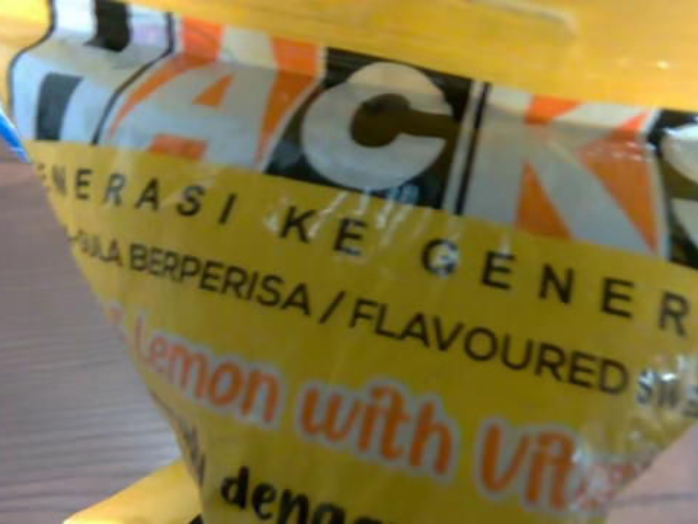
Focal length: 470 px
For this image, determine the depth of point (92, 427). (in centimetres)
26.6 cm

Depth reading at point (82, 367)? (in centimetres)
26.3 cm

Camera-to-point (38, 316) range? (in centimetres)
25.9 cm

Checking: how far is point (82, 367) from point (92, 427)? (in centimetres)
3.5 cm

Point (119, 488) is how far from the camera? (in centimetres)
27.0 cm

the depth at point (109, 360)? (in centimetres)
26.4 cm

